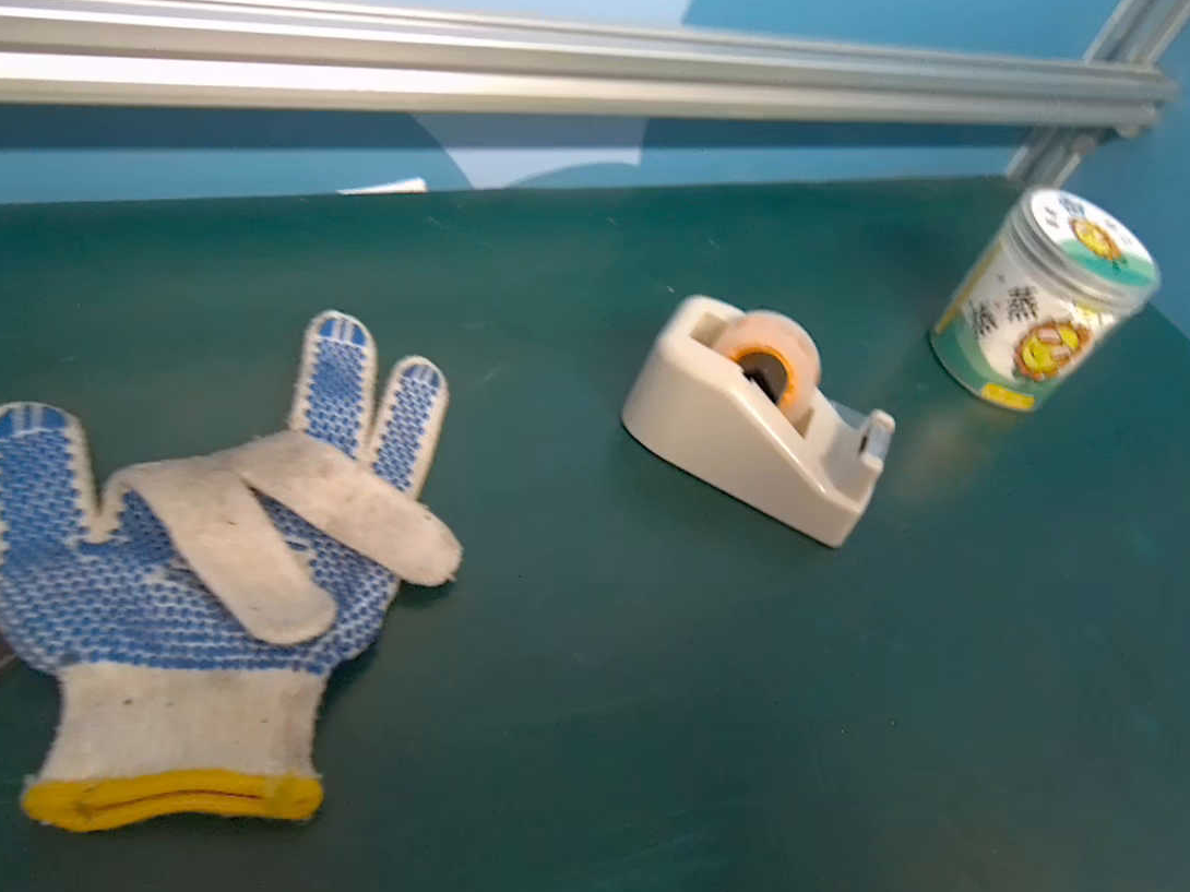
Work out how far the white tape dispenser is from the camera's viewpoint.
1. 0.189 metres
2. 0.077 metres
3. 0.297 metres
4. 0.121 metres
3.
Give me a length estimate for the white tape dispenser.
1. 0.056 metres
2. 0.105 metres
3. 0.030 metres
2.
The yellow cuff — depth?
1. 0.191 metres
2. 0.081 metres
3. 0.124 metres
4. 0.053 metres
1.
